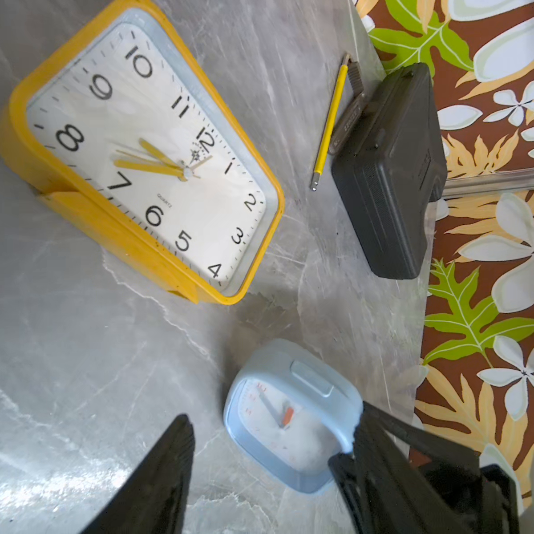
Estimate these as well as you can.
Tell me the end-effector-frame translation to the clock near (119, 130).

7.8 cm left, 7.6 cm up, 10.2 cm forward

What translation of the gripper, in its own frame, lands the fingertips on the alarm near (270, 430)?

0.2 cm left, 12.1 cm down, 8.8 cm forward

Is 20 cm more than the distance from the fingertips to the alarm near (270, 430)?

Yes

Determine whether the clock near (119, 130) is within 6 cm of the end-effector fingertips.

No

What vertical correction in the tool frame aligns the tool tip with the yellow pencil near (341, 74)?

11.5 cm up

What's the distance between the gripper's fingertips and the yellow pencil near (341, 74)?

Approx. 38.1 cm

